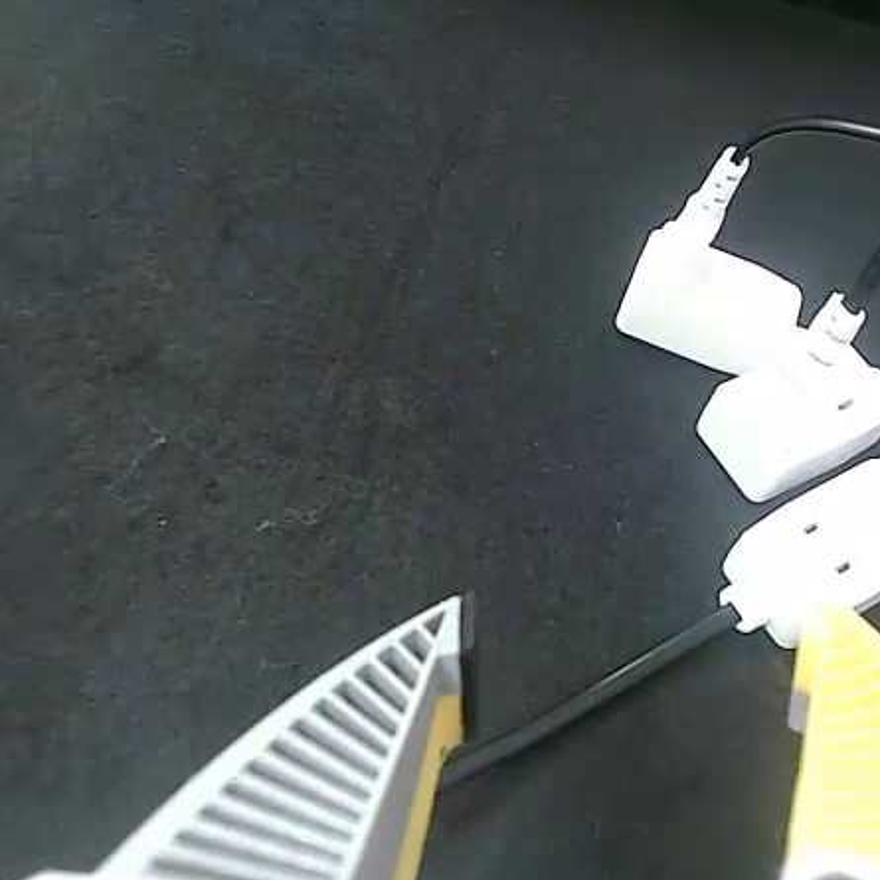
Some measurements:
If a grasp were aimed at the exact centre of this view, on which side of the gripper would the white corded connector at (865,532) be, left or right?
right

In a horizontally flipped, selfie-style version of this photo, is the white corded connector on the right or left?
left

